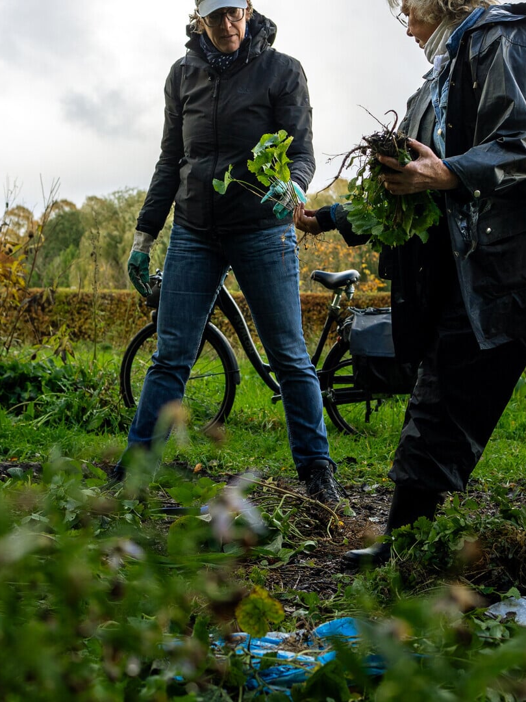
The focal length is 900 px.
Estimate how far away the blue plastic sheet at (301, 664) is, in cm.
156.8
